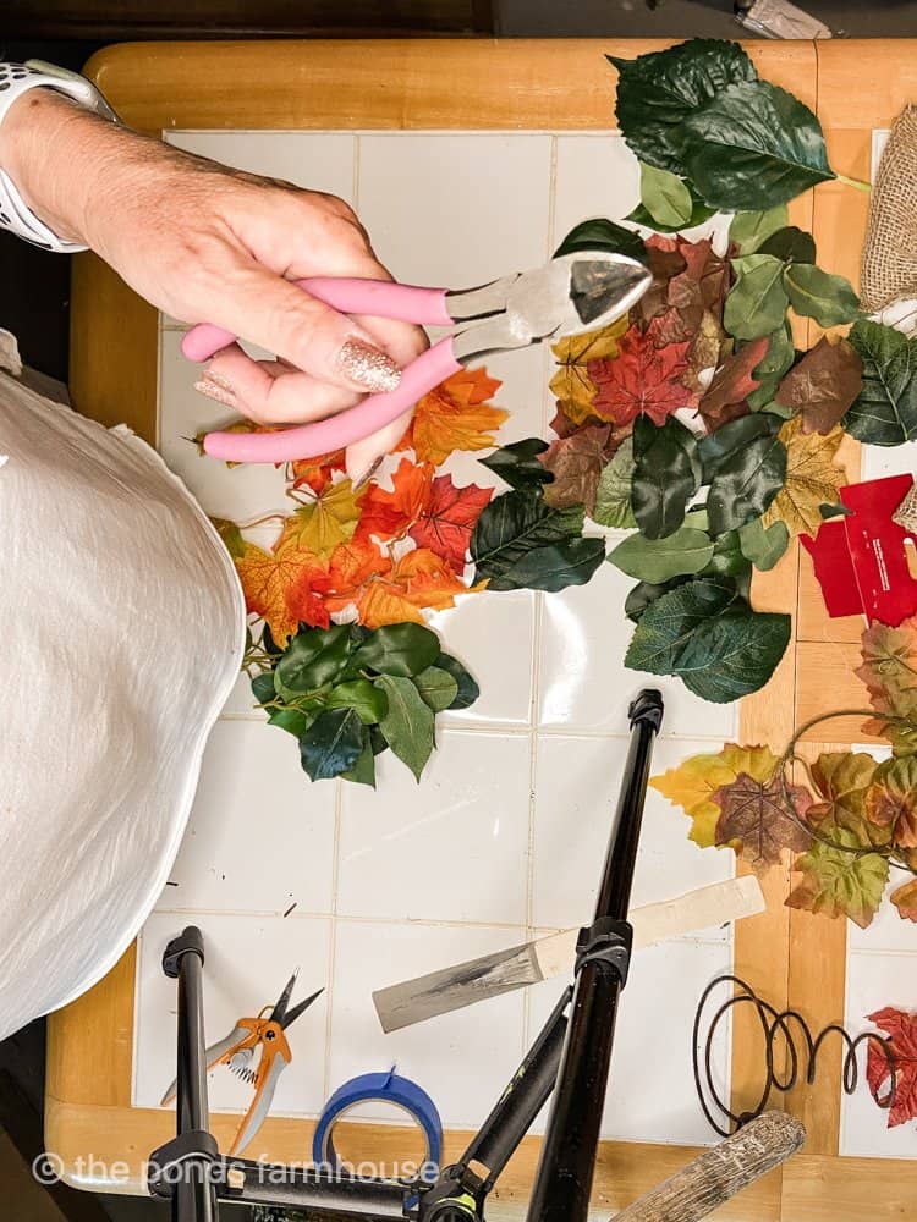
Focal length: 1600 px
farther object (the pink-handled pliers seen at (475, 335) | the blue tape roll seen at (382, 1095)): The blue tape roll
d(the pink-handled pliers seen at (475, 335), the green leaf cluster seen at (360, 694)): 44.5 centimetres
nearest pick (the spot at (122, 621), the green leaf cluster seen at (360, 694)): The spot at (122, 621)
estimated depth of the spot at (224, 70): 115.1 centimetres
